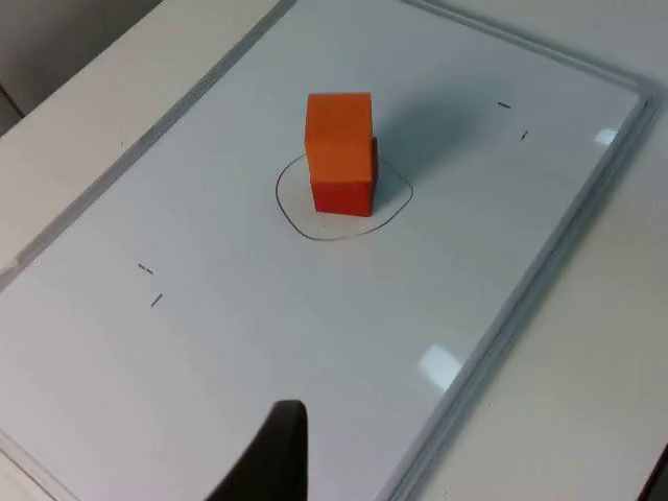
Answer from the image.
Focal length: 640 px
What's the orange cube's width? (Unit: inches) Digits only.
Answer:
2.2
